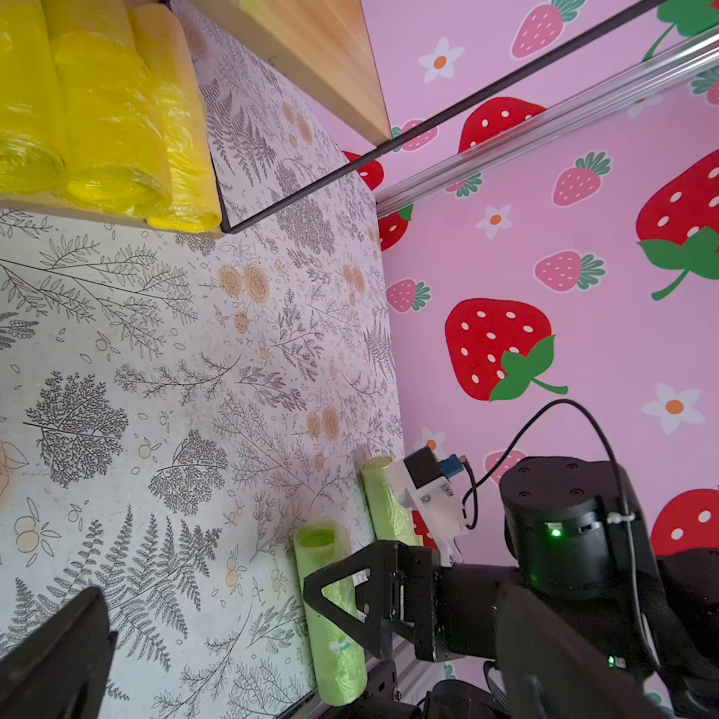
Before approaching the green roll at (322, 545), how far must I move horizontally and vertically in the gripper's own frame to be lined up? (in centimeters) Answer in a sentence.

The in-plane displacement from the gripper axis to the green roll at (322, 545) amounts to 1.1 cm right and 20.7 cm down.

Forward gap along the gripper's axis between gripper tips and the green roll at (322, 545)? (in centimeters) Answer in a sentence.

The forward offset of the green roll at (322, 545) from the gripper's fingertips along the approach axis is 19.7 cm.

